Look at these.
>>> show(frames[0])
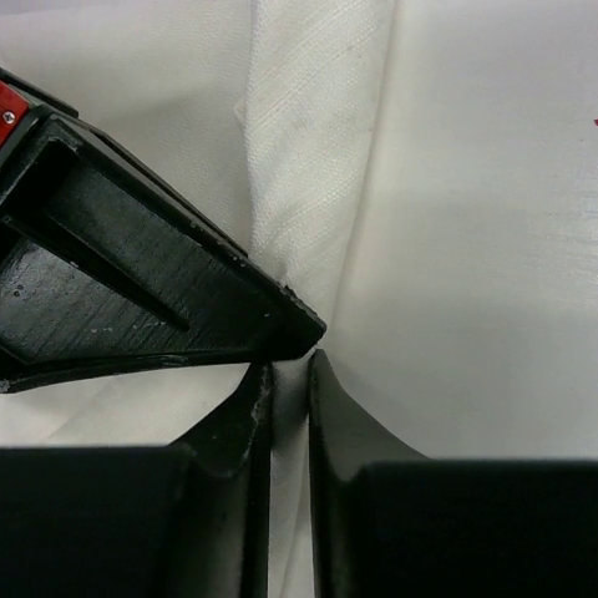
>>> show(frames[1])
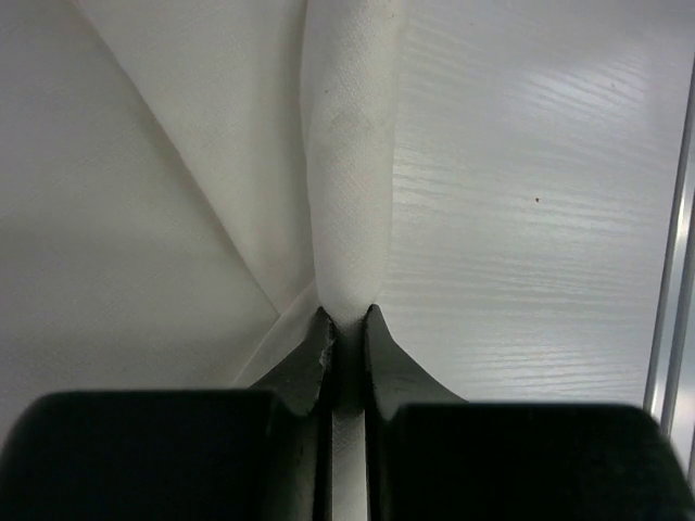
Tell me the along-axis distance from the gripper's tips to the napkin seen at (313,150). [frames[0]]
42 mm
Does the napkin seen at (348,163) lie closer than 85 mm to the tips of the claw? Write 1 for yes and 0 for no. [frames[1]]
1
